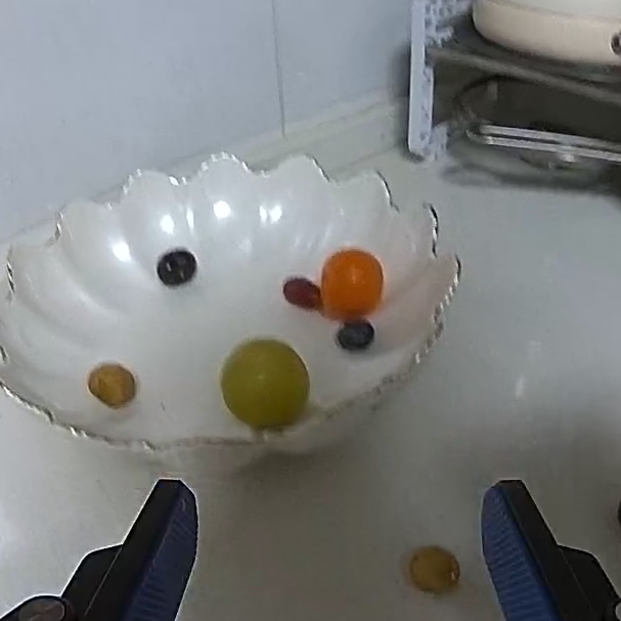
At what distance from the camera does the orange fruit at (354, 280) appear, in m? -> Somewhere near 0.393 m.
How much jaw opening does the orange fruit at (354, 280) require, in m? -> The orange fruit at (354, 280): about 0.039 m.
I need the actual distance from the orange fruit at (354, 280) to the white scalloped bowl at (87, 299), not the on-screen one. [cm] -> 18.9 cm
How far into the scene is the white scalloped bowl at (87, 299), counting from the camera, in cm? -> Maybe 42.0 cm.
